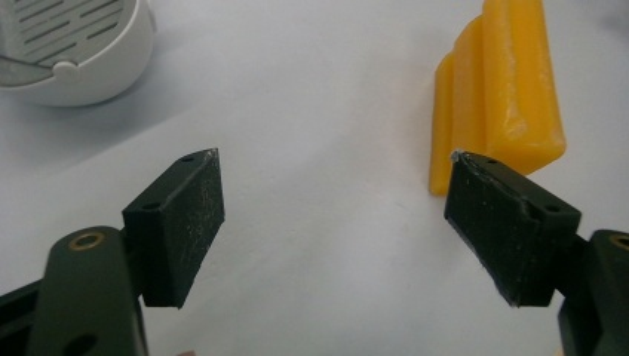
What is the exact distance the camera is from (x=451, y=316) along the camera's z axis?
0.168 m

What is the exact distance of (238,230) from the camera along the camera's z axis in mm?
170

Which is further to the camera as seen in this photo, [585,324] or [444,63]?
[444,63]

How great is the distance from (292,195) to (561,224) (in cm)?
13.1

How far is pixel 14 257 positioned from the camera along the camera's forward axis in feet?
0.498

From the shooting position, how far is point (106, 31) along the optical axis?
165mm

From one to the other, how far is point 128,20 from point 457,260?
0.209 meters

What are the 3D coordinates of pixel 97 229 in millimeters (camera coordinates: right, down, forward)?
(-50, 12, 74)

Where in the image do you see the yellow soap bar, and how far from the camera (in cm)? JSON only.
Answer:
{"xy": [496, 92], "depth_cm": 15.0}

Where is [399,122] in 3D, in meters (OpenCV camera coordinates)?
(0.057, -0.037, 0.216)

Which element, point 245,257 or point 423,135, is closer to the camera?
point 245,257

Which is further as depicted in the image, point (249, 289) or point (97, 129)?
point (97, 129)

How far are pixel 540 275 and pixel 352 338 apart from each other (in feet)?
0.342

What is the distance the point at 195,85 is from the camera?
0.204 metres

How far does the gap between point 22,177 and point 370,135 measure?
19.4 centimetres

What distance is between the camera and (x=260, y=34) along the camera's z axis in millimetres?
231

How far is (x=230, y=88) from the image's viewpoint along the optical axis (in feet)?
0.680

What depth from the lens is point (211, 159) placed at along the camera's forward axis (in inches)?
3.88
